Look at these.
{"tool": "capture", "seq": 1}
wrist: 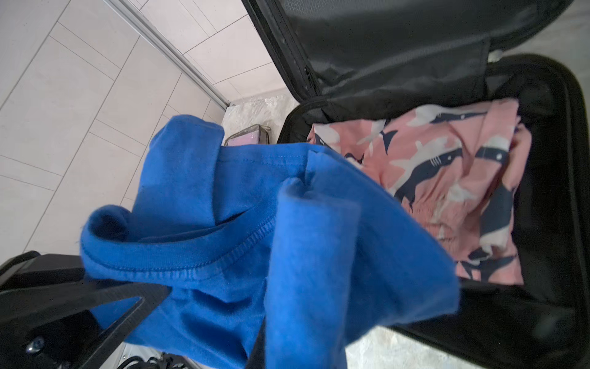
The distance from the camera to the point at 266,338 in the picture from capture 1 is 2.6 inches.
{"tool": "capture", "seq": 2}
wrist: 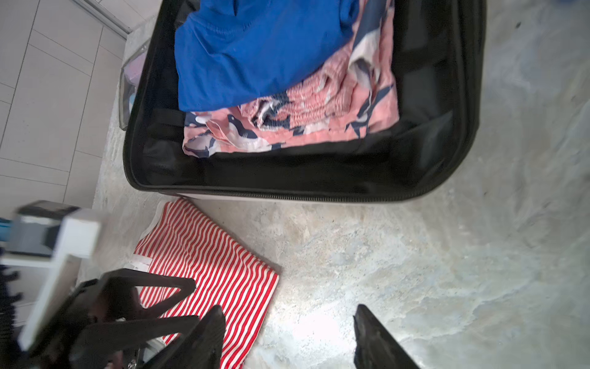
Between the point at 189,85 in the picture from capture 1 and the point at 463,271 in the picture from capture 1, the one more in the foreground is the point at 463,271 in the picture from capture 1.
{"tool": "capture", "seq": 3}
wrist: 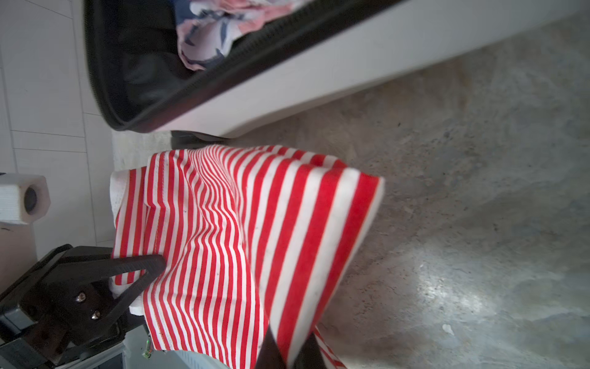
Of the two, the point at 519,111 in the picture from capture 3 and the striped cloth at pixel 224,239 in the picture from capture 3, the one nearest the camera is the point at 519,111 in the picture from capture 3.
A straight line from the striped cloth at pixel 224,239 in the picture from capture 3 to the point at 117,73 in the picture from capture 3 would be 6.5 inches long.
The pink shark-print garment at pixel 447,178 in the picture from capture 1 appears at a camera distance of 9.8 inches.
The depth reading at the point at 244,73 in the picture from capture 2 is 10.6 inches.
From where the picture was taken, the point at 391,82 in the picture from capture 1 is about 12.9 inches away.
